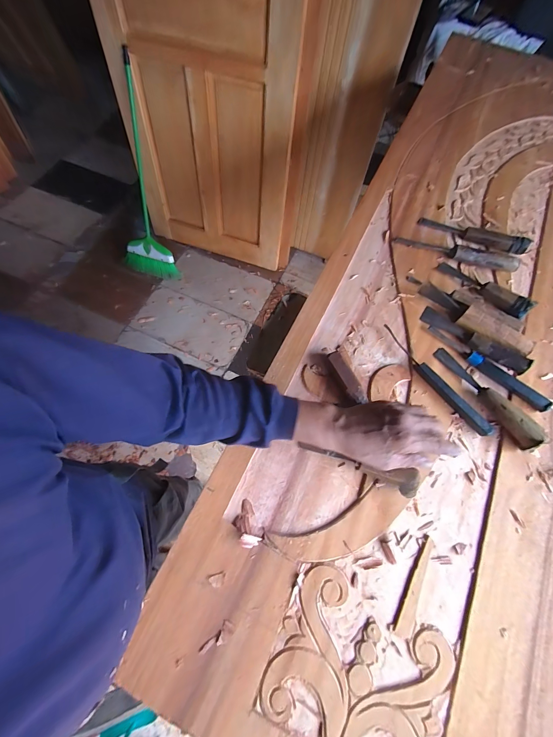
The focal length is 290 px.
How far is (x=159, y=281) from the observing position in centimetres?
163.3

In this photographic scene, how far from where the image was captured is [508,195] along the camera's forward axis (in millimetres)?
694

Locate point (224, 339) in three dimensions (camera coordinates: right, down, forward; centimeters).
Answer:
(-27.3, -15.1, 153.5)

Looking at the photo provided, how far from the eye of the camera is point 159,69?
3.591ft

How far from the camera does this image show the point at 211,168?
1386 millimetres

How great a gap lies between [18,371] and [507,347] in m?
0.656

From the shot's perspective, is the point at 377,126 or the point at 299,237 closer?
the point at 377,126

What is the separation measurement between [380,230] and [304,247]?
109.7 centimetres

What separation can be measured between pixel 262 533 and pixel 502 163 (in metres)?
1.016

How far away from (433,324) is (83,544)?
0.617 meters

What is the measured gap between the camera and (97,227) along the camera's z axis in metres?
1.739

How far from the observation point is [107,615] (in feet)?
0.965

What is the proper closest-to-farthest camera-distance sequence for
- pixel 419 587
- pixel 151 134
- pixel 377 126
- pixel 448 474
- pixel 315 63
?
pixel 419 587
pixel 448 474
pixel 315 63
pixel 377 126
pixel 151 134

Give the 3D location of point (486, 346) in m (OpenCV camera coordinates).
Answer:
(0.373, -0.039, 0.517)

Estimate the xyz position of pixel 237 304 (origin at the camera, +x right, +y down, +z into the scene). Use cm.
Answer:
(-21.4, -35.9, 161.5)

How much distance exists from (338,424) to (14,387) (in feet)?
1.056

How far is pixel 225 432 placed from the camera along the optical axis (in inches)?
15.69

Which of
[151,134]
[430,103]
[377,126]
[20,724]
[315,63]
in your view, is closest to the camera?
[20,724]

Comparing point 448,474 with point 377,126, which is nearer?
point 448,474

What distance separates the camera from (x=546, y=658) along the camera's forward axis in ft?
1.240

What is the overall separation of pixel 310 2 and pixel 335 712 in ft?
5.319

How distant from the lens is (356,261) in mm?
606

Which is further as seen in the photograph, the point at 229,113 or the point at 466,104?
the point at 229,113
